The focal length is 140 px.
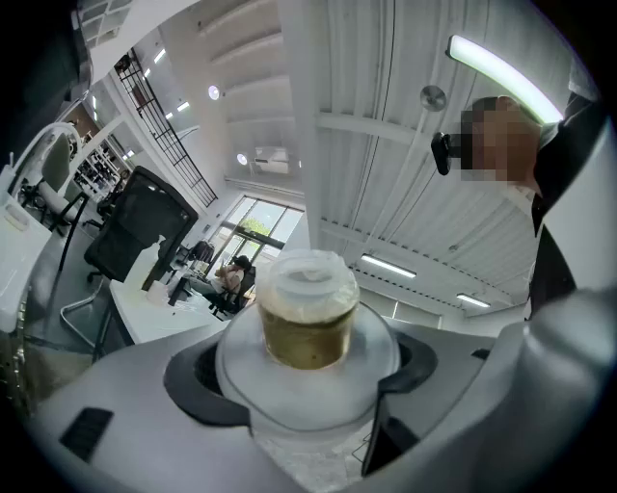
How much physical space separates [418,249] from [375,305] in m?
2.384

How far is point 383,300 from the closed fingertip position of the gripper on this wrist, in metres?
4.799

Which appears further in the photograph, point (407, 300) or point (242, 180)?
point (242, 180)

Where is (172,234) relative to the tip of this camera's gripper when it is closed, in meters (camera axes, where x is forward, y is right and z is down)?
(0.486, -0.691, -0.117)

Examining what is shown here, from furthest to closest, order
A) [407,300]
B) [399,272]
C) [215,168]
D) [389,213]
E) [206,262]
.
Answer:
[215,168], [206,262], [407,300], [399,272], [389,213]

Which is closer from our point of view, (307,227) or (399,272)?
(399,272)

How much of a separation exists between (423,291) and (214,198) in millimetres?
9131

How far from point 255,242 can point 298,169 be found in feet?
10.826

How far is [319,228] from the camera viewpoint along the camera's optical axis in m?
2.895

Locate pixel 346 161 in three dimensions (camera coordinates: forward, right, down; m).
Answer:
(1.639, 0.511, -1.070)

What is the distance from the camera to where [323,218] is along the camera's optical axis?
2.852 m

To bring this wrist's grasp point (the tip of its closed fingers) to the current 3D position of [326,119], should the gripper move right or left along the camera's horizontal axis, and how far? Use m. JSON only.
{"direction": "right", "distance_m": 0.199}

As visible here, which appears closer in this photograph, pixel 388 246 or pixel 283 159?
pixel 388 246

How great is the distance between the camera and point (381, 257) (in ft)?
9.802

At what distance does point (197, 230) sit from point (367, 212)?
6718mm

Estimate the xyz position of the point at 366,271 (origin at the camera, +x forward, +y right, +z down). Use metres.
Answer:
(4.062, 1.788, 0.711)

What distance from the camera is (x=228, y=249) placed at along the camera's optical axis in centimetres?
536.8

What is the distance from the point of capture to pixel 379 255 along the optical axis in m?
2.974

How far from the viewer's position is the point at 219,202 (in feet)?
20.563

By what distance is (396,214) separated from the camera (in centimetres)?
194.7

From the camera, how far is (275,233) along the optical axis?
217.56 inches

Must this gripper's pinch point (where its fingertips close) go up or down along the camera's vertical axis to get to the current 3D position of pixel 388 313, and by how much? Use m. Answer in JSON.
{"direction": "down", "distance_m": 1.939}

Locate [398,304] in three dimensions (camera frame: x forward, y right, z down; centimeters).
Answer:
(387.7, 284.9, 178.1)

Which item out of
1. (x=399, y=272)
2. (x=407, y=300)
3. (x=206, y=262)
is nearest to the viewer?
(x=399, y=272)

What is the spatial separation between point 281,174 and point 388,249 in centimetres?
526.6

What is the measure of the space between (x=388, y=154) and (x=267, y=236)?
15.715 ft

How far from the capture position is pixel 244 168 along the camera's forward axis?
638.9cm
